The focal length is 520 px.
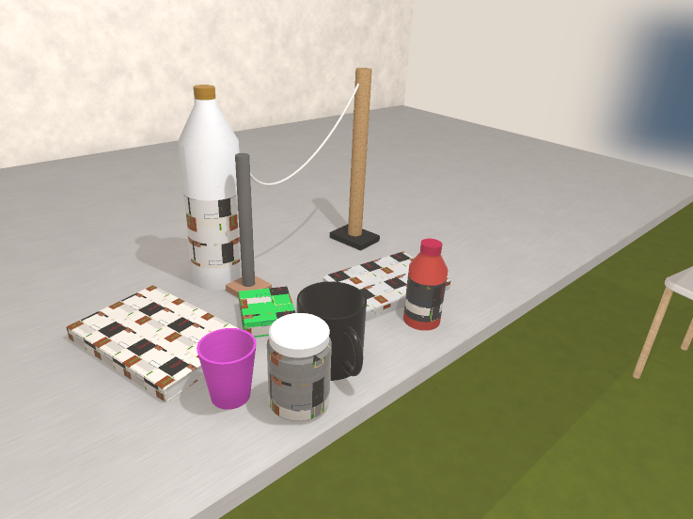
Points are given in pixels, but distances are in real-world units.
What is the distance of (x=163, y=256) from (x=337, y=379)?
446mm

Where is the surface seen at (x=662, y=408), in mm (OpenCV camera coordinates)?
(1213, 573, 1999)

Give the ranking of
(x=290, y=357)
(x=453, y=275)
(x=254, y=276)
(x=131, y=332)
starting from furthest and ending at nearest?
(x=453, y=275)
(x=254, y=276)
(x=131, y=332)
(x=290, y=357)

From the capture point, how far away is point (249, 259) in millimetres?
803

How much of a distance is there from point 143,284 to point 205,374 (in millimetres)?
321

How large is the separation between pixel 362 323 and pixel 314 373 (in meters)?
0.11

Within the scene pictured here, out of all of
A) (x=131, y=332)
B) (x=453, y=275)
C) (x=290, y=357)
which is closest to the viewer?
(x=290, y=357)

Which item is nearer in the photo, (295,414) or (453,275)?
(295,414)

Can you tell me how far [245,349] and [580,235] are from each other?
78.6 cm

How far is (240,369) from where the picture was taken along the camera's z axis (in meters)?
0.58

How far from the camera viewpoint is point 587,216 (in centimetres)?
118.4

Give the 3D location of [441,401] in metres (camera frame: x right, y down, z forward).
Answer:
(0.360, 0.541, 1.980)

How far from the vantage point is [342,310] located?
0.71 metres

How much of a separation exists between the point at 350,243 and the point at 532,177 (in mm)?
688

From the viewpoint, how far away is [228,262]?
82.7 cm

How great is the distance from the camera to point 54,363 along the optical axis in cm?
67.0

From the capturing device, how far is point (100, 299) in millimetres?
803

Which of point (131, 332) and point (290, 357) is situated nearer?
point (290, 357)

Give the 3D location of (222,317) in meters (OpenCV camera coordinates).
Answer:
(-0.185, 0.086, 0.775)

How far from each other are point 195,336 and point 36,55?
38.85 inches

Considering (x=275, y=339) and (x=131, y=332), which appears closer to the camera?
(x=275, y=339)

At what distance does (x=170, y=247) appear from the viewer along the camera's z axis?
0.96 meters

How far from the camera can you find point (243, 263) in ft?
2.65
